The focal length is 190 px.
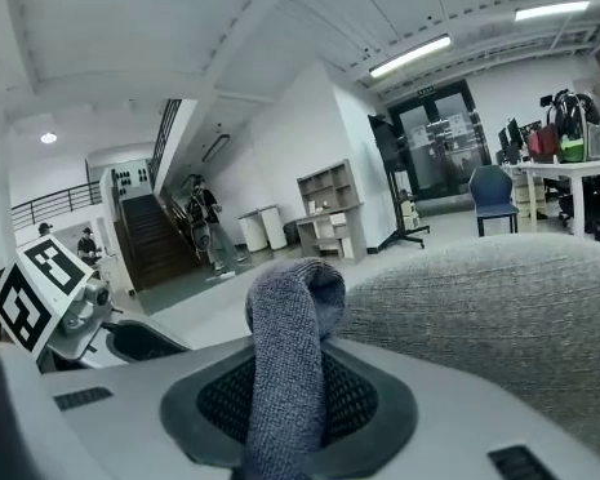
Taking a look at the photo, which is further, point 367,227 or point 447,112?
point 447,112

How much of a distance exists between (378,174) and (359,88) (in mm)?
1718

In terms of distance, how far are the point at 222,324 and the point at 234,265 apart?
1762 mm

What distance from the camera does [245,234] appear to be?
3.784 m

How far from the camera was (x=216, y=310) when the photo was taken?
158.9cm

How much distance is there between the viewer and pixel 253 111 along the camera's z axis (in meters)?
3.259

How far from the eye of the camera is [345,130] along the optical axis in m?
2.347

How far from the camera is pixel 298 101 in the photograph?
2631mm

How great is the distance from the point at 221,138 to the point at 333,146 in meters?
2.161

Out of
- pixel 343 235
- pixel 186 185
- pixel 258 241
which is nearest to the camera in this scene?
pixel 343 235

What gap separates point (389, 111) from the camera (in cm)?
397.6

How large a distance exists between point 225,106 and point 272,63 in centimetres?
117.5

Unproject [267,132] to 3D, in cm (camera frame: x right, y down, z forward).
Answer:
(-57.7, -195.7, 323.5)

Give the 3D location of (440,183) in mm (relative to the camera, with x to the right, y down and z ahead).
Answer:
(3193, -1273, 3789)

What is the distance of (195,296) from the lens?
2.049 meters

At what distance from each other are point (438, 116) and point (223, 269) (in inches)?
209.59

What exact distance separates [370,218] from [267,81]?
8.385ft

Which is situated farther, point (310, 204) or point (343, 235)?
point (310, 204)

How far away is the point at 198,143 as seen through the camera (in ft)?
12.278

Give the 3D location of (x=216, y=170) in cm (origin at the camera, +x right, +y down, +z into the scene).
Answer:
(-223.3, -185.2, 478.3)

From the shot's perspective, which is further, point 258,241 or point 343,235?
point 258,241

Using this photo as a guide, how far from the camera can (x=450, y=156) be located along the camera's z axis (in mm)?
3461

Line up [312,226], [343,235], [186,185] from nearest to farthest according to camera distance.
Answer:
[343,235]
[312,226]
[186,185]
